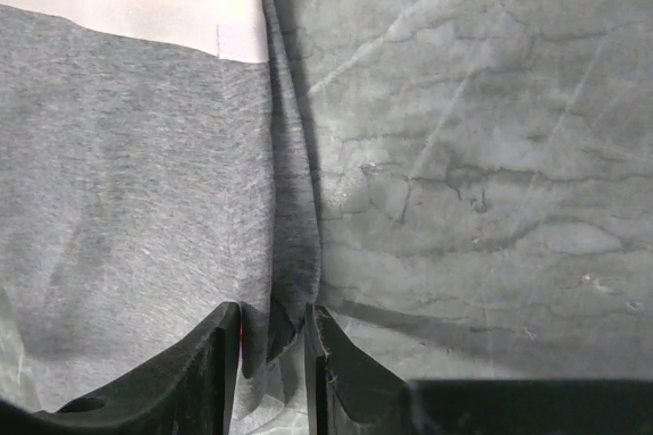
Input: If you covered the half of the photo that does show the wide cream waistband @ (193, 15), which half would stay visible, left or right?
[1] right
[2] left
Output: [1]
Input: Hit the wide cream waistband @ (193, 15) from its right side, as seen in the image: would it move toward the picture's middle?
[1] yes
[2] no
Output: [2]
